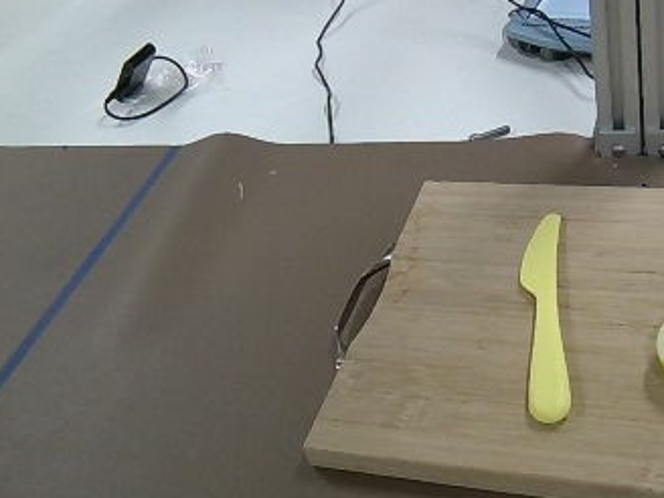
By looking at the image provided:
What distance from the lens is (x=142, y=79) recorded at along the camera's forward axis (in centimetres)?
115.9

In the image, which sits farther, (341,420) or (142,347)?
(142,347)

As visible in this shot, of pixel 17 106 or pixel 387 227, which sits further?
pixel 17 106

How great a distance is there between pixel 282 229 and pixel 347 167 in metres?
0.08

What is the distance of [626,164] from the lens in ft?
2.10

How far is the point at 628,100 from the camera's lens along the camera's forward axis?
0.62m

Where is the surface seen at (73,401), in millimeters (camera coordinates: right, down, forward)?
(-158, 95, 605)

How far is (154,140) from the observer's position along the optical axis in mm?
1062

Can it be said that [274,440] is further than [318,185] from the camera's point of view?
No

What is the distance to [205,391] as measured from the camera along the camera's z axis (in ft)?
1.91

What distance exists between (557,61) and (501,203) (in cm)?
42.5

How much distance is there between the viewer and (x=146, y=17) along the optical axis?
4.416ft

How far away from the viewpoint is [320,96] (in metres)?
1.06

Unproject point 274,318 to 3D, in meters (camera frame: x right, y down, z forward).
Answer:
(-0.037, 0.045, 0.617)

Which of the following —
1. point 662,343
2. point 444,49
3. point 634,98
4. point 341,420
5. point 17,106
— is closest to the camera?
point 662,343

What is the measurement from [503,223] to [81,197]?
365 millimetres

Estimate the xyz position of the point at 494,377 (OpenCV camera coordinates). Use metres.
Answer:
(0.089, 0.071, 0.509)

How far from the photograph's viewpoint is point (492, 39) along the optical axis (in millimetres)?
1064

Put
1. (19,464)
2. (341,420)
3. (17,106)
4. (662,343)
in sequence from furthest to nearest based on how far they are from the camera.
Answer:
(17,106)
(19,464)
(341,420)
(662,343)

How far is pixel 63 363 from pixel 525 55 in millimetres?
615

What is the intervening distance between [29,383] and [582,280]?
0.36 meters

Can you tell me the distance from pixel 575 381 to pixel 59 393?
32.5 centimetres

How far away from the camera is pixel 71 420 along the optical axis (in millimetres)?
593
